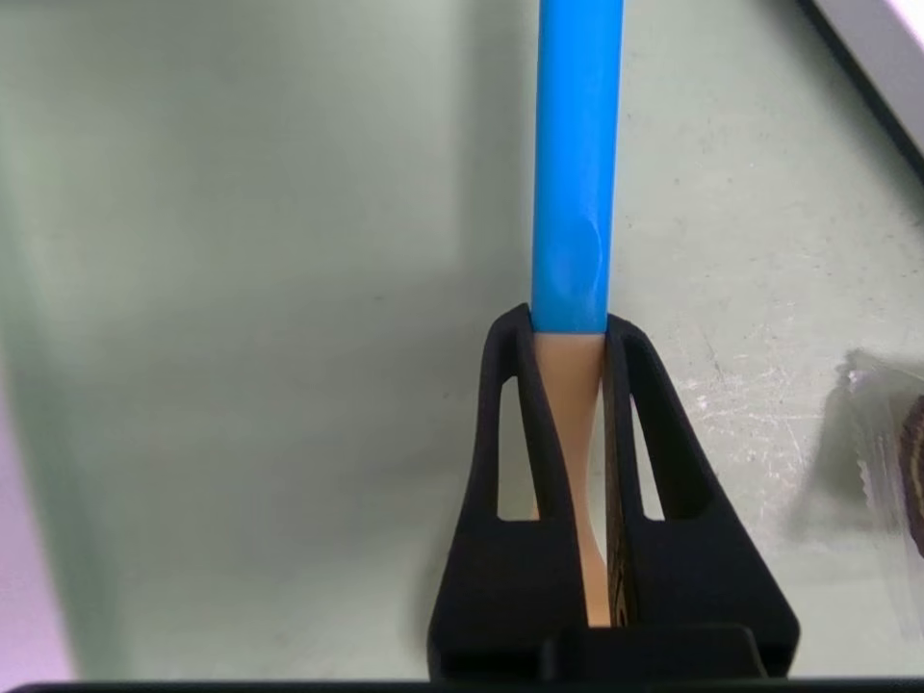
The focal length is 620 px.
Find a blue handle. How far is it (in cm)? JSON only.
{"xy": [576, 282], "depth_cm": 13.6}
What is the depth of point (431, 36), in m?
0.136
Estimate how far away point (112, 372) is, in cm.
14.4
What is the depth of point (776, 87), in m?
0.139
